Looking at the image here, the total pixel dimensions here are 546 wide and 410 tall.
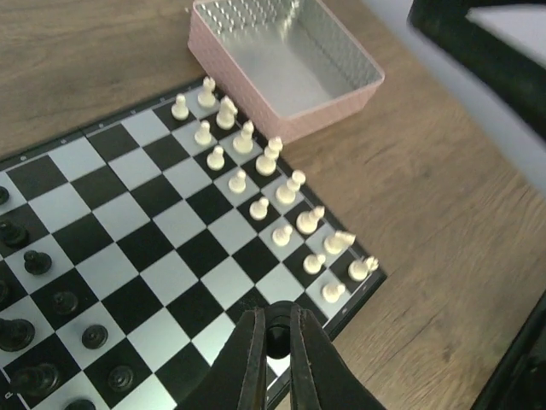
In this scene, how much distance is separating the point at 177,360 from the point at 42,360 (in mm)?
84

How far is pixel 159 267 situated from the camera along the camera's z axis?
10.14 inches

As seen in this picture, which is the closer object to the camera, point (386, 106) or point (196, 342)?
point (196, 342)

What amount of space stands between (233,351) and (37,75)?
363 mm

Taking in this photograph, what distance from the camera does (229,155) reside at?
1.052 feet

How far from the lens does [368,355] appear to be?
0.976ft

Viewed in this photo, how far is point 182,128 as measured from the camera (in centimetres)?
31.8

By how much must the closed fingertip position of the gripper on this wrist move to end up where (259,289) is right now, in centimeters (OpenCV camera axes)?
(-1.4, 3.3, 18.0)

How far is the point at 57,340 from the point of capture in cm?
21.8

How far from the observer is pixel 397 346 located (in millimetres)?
310

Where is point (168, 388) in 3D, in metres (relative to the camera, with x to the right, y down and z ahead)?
(-0.074, 0.123, 0.226)

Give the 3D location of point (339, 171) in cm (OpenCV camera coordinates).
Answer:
(7.2, -4.1, 37.8)

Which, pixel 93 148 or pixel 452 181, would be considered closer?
pixel 93 148

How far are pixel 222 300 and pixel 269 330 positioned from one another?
0.189 meters

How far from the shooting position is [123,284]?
0.245 metres

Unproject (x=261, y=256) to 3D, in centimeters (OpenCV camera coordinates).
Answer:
(-1.3, 4.2, 28.8)

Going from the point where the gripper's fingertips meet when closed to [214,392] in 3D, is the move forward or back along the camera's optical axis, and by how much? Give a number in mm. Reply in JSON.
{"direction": "back", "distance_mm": 40}

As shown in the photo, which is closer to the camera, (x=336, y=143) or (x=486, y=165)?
(x=336, y=143)

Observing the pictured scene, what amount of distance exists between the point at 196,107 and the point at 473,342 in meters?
0.369

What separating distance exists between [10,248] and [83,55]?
0.702 feet

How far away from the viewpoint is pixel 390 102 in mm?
459

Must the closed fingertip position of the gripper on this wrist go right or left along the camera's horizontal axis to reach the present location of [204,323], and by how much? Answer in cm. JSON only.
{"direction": "left", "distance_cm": 5.5}

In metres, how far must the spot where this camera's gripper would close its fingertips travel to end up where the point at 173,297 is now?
0.178

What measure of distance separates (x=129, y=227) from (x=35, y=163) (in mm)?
90

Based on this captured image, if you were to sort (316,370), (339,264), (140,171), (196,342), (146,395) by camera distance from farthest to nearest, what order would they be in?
(339,264), (140,171), (196,342), (146,395), (316,370)

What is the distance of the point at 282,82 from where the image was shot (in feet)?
1.328

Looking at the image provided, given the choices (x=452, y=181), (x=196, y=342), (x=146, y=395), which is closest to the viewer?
(x=146, y=395)
